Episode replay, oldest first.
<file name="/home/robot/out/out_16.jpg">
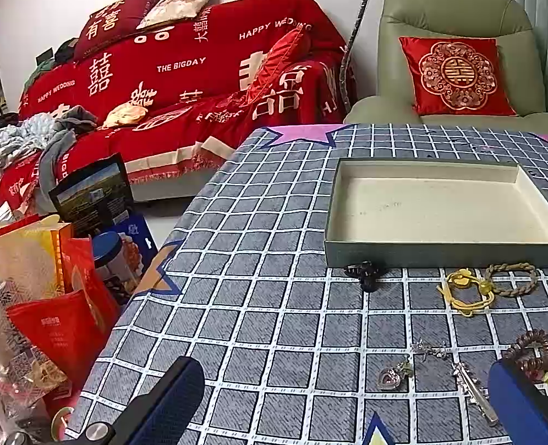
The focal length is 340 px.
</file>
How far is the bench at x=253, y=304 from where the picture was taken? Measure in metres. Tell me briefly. 0.331 metres or so.
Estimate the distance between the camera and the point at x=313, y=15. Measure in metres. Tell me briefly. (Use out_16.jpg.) I'd say 1.546 metres.
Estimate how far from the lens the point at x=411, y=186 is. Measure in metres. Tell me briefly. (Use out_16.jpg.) 0.463 metres from the camera.
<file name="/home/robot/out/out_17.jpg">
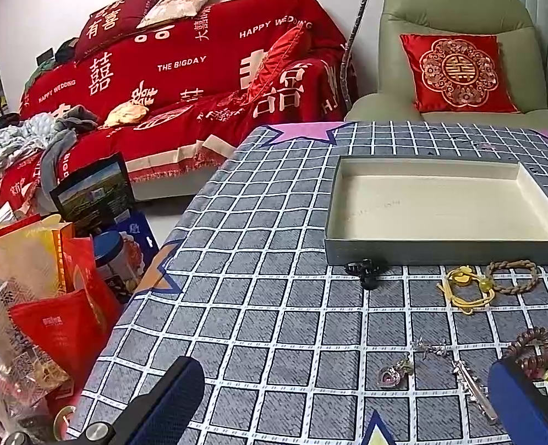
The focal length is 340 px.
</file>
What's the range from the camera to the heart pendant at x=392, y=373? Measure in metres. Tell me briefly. Roughly 0.232 metres from the viewpoint.
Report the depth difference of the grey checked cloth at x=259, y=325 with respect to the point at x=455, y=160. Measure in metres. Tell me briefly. About -0.147 metres.
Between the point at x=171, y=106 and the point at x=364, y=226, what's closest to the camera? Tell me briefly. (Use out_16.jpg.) The point at x=364, y=226 is closer to the camera.
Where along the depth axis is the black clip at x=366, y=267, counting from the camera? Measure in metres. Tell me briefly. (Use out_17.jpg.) The depth is 0.322 metres.
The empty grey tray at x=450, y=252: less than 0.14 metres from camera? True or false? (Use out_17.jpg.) false
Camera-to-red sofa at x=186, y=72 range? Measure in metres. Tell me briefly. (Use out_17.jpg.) 1.740 metres, roughly.
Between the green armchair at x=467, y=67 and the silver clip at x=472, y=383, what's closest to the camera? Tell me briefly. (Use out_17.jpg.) The closer one is the silver clip.
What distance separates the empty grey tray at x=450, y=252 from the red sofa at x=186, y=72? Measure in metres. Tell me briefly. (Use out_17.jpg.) Roughly 1.814 metres in a straight line.
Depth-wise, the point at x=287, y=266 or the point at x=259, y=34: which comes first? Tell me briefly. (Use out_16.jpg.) The point at x=287, y=266 is nearer.
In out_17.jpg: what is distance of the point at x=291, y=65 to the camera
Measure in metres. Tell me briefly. About 1.152 metres.
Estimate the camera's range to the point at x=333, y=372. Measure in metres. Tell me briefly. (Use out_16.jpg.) I'd estimate 0.249 metres.
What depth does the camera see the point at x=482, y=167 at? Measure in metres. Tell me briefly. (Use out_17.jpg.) It's roughly 0.444 metres from the lens.
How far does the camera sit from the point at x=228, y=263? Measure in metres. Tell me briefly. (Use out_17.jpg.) The camera is 0.391 metres from the point at x=228, y=263.
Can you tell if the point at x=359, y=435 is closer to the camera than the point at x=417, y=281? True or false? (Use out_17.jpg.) true
